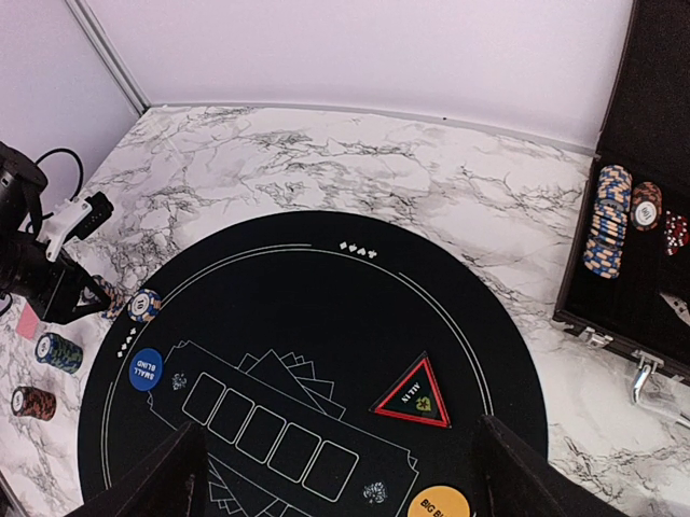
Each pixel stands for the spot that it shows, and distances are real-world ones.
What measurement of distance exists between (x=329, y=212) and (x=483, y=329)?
0.208 meters

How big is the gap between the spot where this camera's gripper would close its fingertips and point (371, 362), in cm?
22.7

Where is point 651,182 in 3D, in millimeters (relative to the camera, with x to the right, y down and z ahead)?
(347, -81, 300)

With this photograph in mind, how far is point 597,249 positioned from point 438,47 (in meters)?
0.289

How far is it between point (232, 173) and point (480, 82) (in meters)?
0.349

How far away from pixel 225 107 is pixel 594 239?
23.15 inches

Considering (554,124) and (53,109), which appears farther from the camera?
(53,109)

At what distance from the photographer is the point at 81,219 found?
323 millimetres

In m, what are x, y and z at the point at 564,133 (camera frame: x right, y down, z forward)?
(0.293, -0.158, 0.397)

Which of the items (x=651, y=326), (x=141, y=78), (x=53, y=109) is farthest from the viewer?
(x=141, y=78)

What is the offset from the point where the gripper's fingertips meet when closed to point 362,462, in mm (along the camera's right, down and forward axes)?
(21, 117, 178)

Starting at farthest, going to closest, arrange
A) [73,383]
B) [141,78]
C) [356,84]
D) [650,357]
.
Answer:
[141,78] > [356,84] > [73,383] > [650,357]

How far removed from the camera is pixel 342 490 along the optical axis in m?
0.261

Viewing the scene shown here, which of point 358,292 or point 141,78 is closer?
point 358,292

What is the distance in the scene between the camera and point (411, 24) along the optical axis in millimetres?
374

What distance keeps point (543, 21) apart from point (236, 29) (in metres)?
0.420

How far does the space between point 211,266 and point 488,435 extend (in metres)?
0.379

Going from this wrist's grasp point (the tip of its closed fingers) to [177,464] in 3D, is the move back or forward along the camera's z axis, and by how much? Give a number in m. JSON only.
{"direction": "back", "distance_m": 0.021}

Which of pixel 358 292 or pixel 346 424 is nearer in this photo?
pixel 346 424

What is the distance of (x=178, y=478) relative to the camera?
0.073 meters

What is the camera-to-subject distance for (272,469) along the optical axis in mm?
281

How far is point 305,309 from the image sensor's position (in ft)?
1.171

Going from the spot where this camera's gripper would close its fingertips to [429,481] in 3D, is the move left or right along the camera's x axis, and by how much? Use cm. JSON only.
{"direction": "right", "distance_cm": 7.3}

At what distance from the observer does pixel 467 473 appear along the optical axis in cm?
24.7

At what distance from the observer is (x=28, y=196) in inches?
9.47

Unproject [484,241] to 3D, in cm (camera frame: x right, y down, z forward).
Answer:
(15.0, -1.4, 35.4)

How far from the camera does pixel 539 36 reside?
1.024ft
